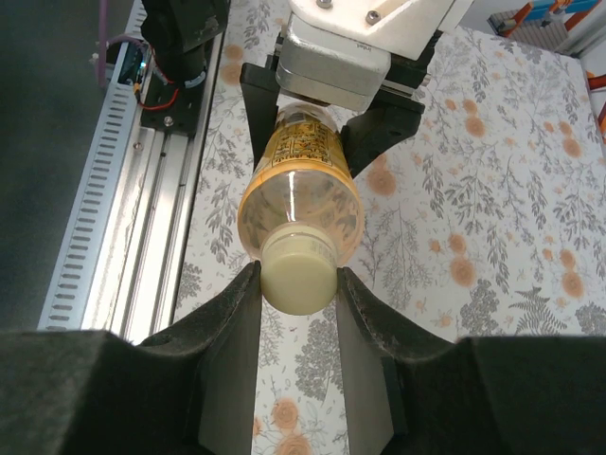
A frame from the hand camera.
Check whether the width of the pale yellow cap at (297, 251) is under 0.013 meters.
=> nope
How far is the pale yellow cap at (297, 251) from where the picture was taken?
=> The pale yellow cap at (297, 251) is at a depth of 0.133 meters.
